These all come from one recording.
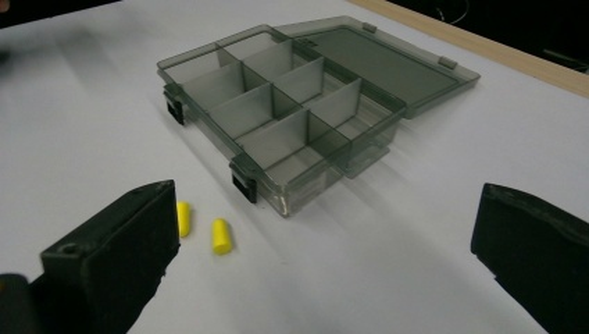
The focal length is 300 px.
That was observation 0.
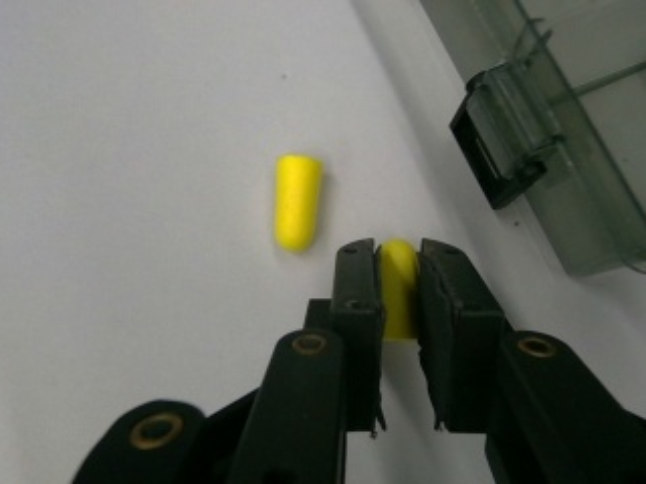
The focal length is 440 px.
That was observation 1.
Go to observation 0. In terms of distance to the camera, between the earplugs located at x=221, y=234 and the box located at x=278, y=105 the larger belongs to the box.
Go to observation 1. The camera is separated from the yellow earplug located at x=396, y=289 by nine centimetres.
